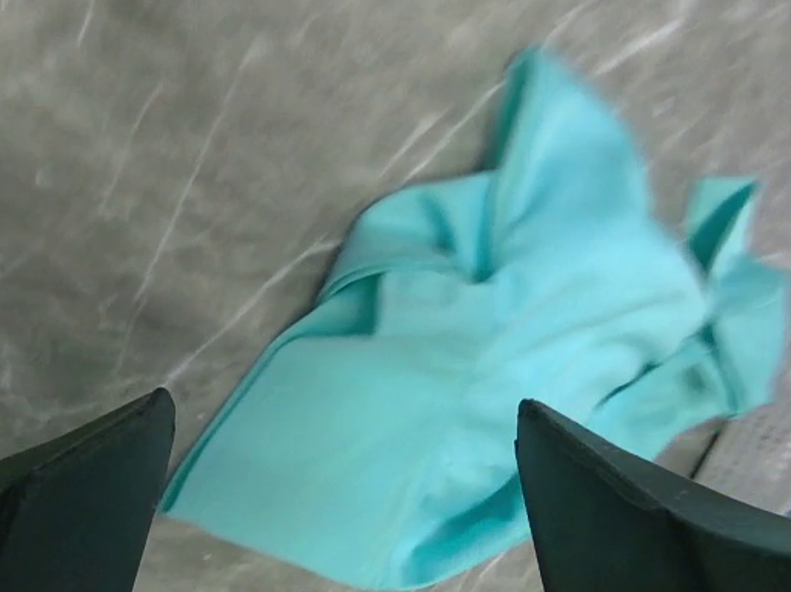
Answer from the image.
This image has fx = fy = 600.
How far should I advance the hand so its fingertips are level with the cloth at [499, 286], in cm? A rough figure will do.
10cm.

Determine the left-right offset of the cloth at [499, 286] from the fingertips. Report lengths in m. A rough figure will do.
Right: 0.06m.

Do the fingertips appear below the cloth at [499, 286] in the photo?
Yes.

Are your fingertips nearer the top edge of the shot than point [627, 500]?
Yes.

